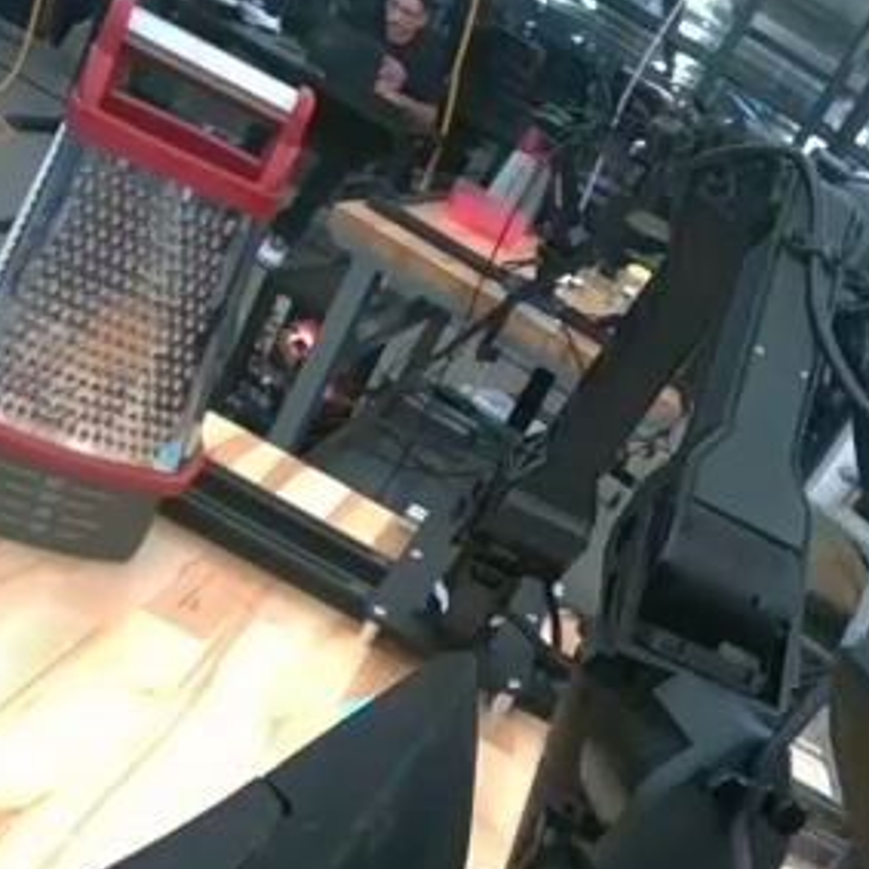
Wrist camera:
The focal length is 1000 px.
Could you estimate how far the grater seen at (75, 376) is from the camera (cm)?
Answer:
about 56.4 cm
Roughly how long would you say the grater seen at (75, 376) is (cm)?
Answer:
about 30.6 cm
